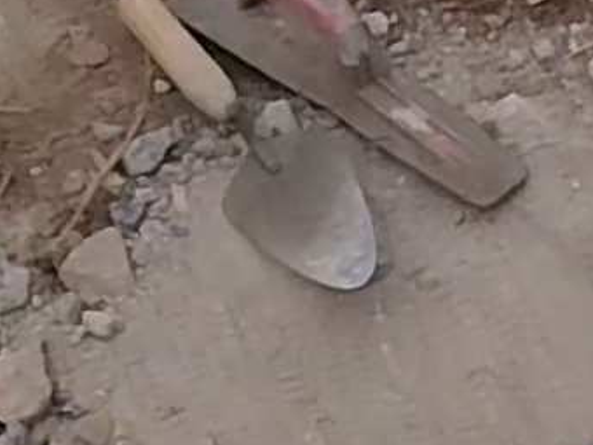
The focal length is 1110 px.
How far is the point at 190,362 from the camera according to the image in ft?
2.316

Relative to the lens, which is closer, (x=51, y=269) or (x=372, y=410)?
(x=372, y=410)

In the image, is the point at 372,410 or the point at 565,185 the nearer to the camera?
the point at 372,410

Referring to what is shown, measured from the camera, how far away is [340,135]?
0.782 metres

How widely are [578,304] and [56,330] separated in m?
0.342

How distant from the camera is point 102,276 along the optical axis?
74.8 cm

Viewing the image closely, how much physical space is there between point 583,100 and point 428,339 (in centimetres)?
23.6

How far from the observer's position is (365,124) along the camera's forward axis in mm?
784

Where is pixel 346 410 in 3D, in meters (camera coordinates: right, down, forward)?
(0.031, 0.117, 0.681)

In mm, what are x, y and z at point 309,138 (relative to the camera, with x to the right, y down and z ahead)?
(9, -59, 786)

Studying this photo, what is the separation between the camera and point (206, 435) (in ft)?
2.228

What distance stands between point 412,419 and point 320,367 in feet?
0.222

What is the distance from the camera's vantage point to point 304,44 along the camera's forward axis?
0.828 m

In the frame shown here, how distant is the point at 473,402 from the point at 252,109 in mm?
275

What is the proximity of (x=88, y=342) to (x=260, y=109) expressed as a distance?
0.686ft

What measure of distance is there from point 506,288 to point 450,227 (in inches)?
2.30

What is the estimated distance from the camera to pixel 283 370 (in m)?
0.696

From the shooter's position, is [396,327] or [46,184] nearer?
[396,327]

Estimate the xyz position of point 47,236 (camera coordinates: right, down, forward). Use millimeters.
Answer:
(-170, 10, 768)

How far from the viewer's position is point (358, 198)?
28.41 inches

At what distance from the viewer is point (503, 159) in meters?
0.765
